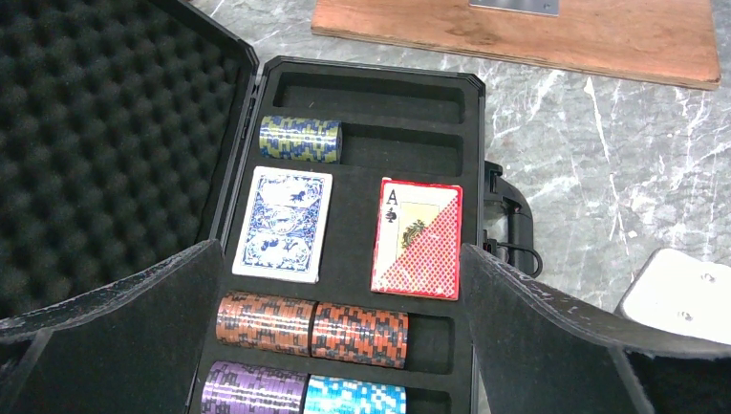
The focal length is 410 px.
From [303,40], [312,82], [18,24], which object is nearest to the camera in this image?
[18,24]

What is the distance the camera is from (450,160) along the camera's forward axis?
0.377 metres

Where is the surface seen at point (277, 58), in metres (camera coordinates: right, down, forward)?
(-0.084, -0.142, 0.391)

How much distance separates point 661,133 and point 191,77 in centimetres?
46.4

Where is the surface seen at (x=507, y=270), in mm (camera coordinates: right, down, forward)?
(39, 17, 115)

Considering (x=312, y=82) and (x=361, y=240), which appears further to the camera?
(x=312, y=82)

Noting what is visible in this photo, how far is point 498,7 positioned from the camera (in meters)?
0.463

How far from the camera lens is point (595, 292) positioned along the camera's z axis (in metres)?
0.370

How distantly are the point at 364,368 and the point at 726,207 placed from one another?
379mm

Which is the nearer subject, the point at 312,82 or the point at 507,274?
the point at 507,274

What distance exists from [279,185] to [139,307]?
25.1 centimetres

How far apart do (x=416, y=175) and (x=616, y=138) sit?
0.757ft

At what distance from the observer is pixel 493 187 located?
1.153 feet

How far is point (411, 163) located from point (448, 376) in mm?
181

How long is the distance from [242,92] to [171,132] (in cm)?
7.7

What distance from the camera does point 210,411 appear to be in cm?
27.5

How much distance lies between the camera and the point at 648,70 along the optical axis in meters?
0.438

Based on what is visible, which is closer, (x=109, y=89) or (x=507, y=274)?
(x=507, y=274)

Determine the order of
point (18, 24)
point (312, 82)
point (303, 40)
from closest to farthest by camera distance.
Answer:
point (18, 24) → point (312, 82) → point (303, 40)

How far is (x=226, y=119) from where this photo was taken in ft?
1.217

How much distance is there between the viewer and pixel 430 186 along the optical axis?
0.335m

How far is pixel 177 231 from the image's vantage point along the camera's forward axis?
12.79 inches

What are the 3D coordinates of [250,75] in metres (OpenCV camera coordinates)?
(-0.107, -0.124, 0.382)
